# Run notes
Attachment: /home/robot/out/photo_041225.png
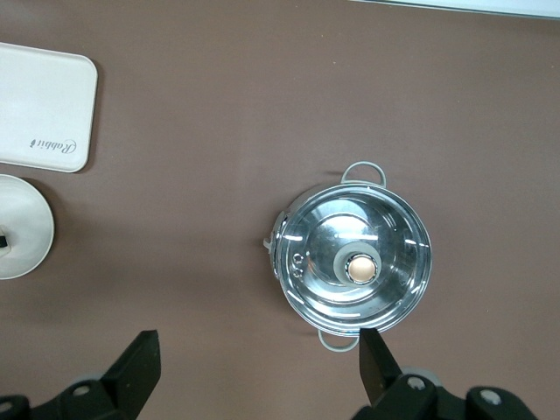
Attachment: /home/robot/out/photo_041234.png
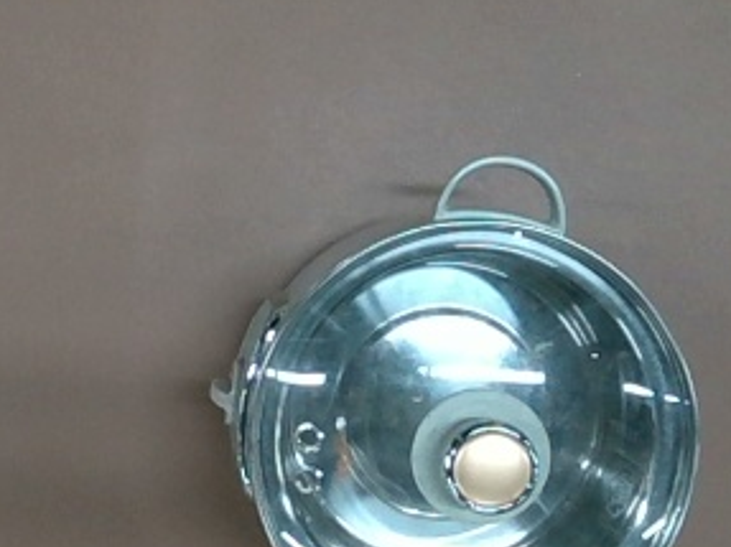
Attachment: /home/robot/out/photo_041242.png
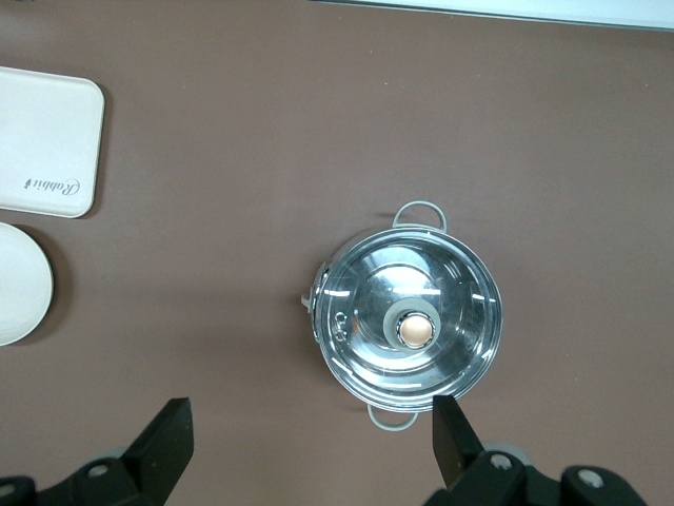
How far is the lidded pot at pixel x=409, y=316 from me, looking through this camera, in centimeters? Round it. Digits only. 49
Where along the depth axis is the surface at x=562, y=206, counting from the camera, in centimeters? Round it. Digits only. 65
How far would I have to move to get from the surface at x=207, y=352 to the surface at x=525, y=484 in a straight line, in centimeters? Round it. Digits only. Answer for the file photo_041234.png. 25
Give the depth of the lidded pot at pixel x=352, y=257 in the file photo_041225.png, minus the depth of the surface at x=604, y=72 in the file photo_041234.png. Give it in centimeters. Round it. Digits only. -18
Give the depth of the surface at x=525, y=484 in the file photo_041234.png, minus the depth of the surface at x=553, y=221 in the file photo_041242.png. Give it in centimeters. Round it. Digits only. -17
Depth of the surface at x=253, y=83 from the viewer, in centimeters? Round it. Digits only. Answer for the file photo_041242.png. 65
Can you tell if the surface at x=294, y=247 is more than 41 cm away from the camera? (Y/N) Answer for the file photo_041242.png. Y
